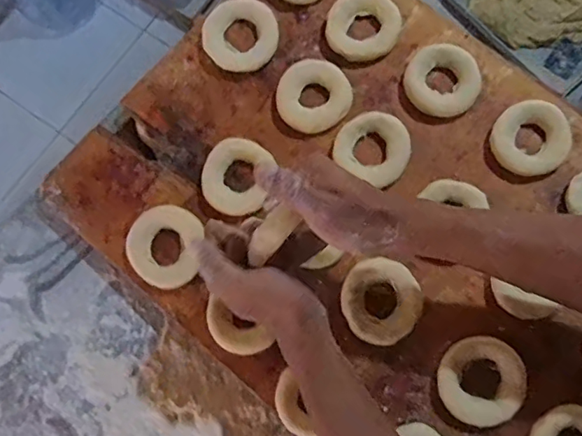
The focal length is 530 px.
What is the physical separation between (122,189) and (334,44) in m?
0.265

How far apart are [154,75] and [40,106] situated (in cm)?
131.9

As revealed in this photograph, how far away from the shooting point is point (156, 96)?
0.581 metres

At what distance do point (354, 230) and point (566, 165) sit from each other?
27.0 centimetres

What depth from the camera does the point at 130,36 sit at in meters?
1.708

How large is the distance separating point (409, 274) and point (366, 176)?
105mm

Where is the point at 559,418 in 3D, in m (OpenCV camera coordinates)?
(0.245, 0.183, 0.452)

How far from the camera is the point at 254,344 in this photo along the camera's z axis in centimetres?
49.4

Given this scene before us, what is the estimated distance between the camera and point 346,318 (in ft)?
1.603

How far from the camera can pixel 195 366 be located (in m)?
0.531

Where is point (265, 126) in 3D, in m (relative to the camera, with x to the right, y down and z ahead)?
(-0.025, -0.095, 0.561)

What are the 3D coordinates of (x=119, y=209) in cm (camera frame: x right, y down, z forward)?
(-17.2, -0.7, 55.5)

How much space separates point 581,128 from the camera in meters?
0.514

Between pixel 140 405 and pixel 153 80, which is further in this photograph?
pixel 153 80

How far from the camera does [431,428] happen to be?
1.505ft

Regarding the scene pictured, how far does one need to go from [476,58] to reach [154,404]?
1.585 ft

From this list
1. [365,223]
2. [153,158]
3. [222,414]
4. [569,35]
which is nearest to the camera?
[365,223]

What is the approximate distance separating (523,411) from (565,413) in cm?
3.7

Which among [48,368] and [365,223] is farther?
[48,368]

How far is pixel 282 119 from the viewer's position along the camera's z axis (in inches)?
21.65

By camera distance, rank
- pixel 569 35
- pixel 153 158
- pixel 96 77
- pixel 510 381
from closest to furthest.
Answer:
pixel 510 381 → pixel 153 158 → pixel 569 35 → pixel 96 77

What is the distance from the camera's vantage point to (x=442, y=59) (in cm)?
53.8

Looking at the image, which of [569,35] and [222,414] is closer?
[222,414]
